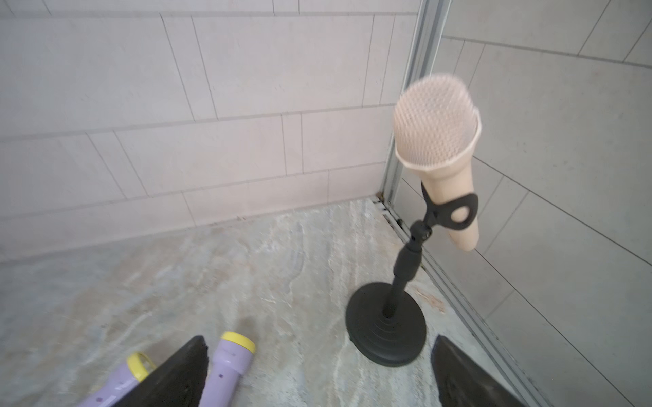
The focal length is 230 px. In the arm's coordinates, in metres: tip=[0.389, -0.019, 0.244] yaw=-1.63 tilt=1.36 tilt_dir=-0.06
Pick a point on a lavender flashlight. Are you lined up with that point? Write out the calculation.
Lavender flashlight: at (236, 348)
Spot straight below the gripper: below the picture
Offset right in the picture: about -0.101 m
Offset up in the picture: about 0.081 m
Picture right, in the arm's axes = (cos(yaw), sin(yaw)) = (cos(-1.63), sin(-1.63)) = (-0.059, -0.998)
Picture up, in the arm's axes = (-sin(yaw), cos(yaw)) = (0.998, -0.059)
Move = offset right * picture right + offset up * picture up = -0.101 * (-0.059, -0.998) + 0.081 * (0.998, -0.059) = (0.087, 0.096) m
Goal = tip + move = (0.389, -0.019) + (0.087, 0.096) = (0.476, 0.077) m
Length of the move = sqrt(0.087^2 + 0.096^2) = 0.130 m
Lined up (within 0.02 m)? 0.130 >= 0.02, so no
